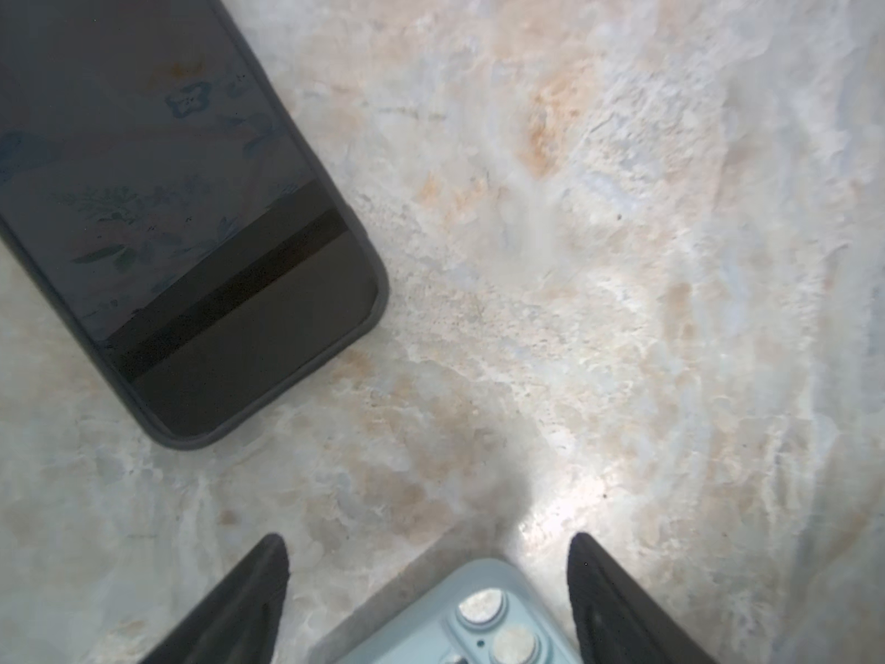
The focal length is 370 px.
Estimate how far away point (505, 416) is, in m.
0.111
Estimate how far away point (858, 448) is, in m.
0.120
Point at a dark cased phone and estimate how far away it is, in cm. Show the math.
Location: (146, 219)
Opposite edges: (15, 254), (264, 74)
Apparent span = sqrt((264 - 15)^2 + (254 - 74)^2) = 307 px
Physical span ≈ 7.6 cm
Distance = focal length * physical span / apparent span = 370 * 7.6 / 307 = 9.2 cm
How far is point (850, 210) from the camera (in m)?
0.115
